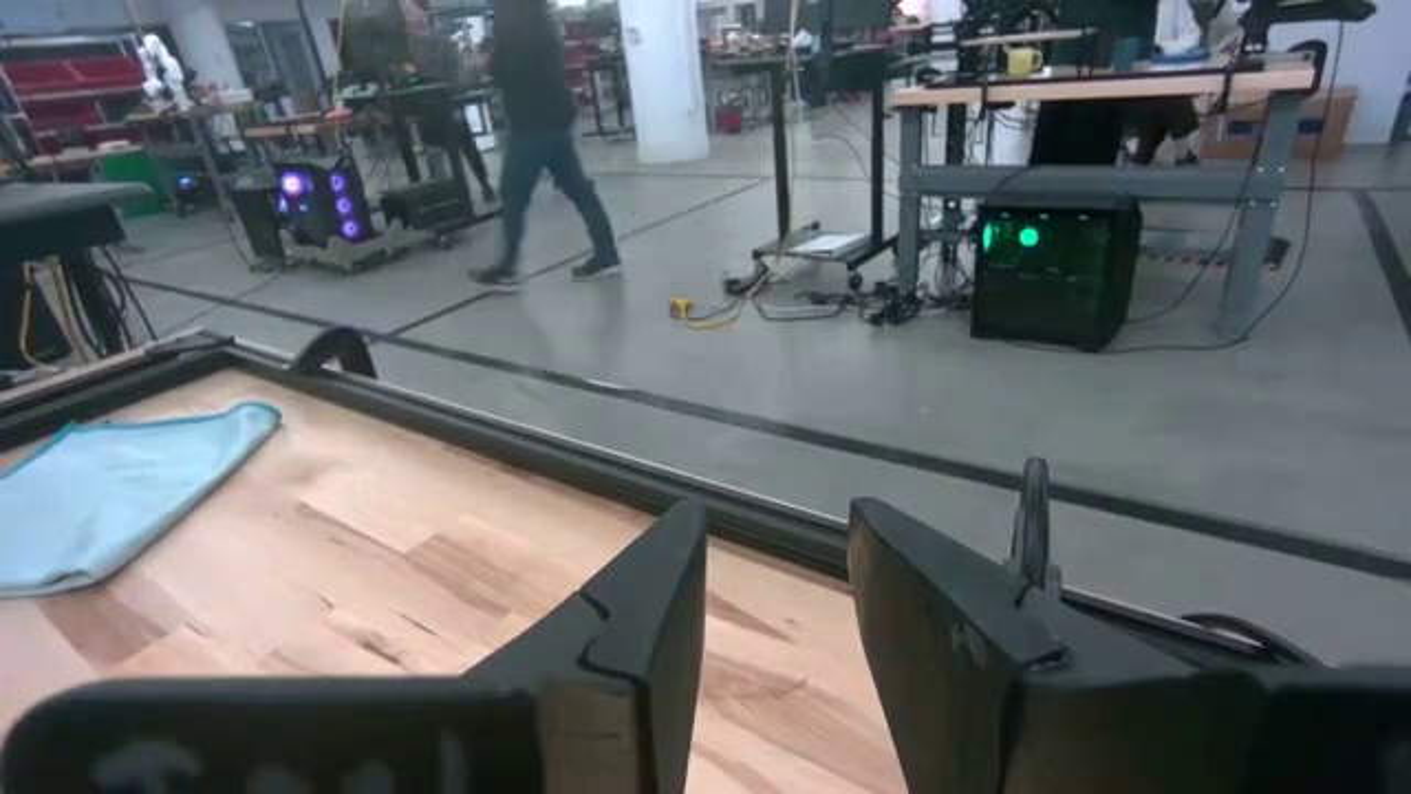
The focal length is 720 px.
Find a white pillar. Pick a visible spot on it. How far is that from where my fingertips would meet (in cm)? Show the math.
Where the fingertips would meet: pixel (776, 521), depth ≈ 10.9 cm
White pillar: pixel (658, 51), depth ≈ 533.2 cm
Ahead = object depth - fingertip depth = 533.2 - 10.9 = 522.3 cm
Right of the fingertips ≈ -38.0 cm
Down from the fingertips ≈ -263.1 cm
Straight-line distance = √(ahead² + right² + down²) = √(522.3² + (-38.0)² + (-263.1)²) = 586.1 cm
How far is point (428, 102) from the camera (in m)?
4.259
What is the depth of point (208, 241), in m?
5.132
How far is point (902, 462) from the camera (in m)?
1.945
